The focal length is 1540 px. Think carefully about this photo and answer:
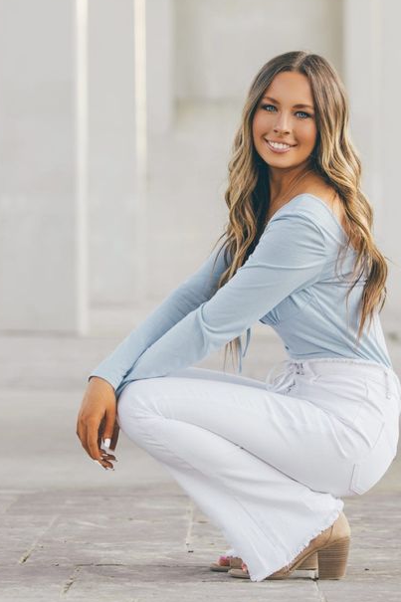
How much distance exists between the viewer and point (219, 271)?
15.3 feet

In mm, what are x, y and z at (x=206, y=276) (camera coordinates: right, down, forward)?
(18, -75, 4662)

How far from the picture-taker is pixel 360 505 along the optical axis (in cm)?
590

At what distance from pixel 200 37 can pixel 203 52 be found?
26 centimetres

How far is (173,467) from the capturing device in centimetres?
446

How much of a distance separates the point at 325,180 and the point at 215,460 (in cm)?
88

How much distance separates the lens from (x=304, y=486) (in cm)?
448

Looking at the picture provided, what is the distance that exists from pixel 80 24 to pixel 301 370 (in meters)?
11.2

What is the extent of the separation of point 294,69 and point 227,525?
1.33 metres

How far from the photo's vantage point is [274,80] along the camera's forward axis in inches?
177

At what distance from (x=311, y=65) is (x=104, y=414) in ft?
3.86

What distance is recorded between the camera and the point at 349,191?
4484mm

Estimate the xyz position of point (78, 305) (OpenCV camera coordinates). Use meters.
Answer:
(-1.22, 0.05, 15.38)

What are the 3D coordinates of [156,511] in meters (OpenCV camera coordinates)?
(-0.16, 0.78, 5.79)

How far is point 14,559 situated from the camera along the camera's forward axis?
4.78 metres

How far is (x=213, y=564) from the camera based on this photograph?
467cm

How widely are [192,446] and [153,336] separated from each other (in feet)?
1.21

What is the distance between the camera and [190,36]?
25803mm
